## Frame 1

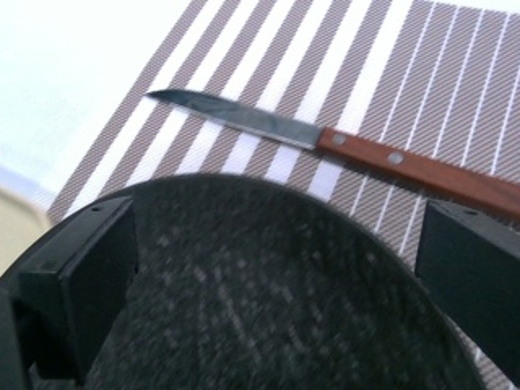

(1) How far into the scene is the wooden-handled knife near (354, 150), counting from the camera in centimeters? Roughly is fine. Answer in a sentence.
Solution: The wooden-handled knife near (354, 150) is at a depth of 17 centimetres.
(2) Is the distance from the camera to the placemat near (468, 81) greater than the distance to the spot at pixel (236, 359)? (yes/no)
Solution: Yes.
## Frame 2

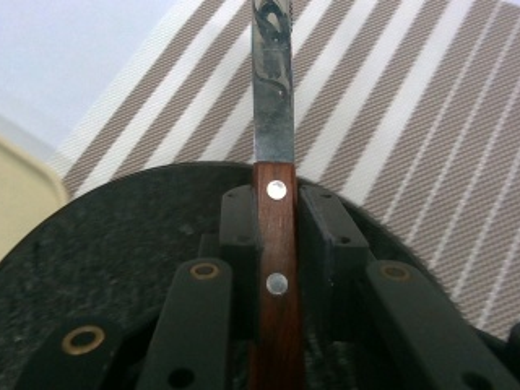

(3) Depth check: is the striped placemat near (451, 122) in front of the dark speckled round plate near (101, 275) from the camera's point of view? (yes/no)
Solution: No.
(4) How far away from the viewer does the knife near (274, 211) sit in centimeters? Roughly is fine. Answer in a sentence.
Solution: The camera is separated from the knife near (274, 211) by 9 centimetres.
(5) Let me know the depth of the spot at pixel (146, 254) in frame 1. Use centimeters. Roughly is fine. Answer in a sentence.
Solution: Looking through the camera, the spot at pixel (146, 254) in frame 1 is about 15 centimetres away.
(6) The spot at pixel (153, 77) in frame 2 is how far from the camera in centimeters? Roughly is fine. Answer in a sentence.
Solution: The spot at pixel (153, 77) in frame 2 has a depth from the camera of 20 centimetres.
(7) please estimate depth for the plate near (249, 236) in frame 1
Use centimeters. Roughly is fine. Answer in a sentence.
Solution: The plate near (249, 236) in frame 1 lies at roughly 15 centimetres from the camera.
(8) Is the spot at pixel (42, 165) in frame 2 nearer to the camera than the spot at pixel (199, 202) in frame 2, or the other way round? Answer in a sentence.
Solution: Checking the spot at pixel (199, 202) in frame 2 against the spot at pixel (42, 165) in frame 2, the one with less depth is the spot at pixel (199, 202) in frame 2.
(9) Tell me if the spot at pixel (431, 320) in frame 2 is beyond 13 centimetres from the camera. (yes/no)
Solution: No.
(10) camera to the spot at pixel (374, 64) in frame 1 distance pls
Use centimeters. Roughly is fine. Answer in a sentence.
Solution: The distance from the camera to the spot at pixel (374, 64) in frame 1 is 20 centimetres.
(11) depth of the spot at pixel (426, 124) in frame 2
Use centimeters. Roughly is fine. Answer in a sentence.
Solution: The range from the camera to the spot at pixel (426, 124) in frame 2 is 18 centimetres.
